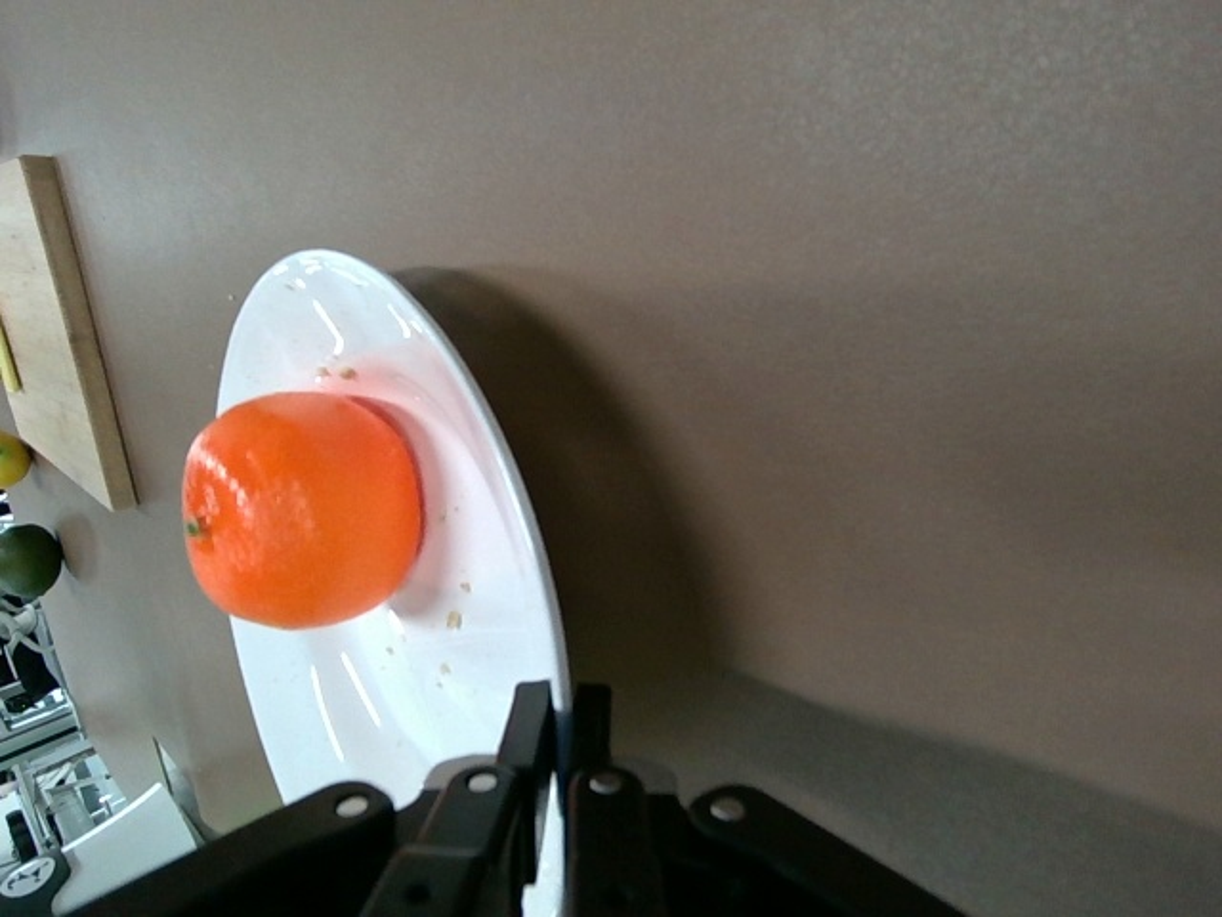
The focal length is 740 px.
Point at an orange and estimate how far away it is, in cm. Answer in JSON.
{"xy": [302, 520], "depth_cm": 19.2}
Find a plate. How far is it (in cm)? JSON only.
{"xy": [392, 692], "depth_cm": 26.4}
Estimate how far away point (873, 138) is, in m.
0.120
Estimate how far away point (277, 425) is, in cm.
19.5
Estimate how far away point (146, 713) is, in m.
0.707
